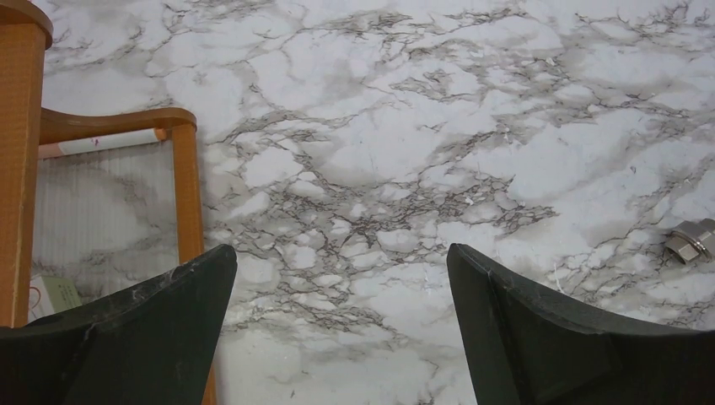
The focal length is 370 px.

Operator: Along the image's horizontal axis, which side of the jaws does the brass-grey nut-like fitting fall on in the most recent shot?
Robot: right
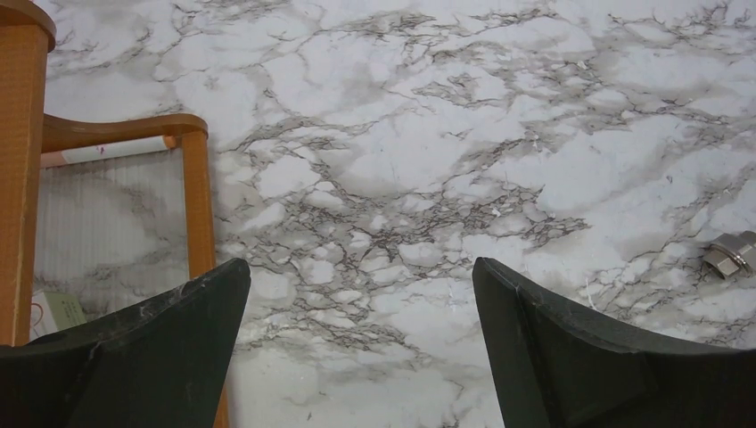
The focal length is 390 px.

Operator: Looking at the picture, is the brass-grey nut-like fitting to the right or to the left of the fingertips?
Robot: right
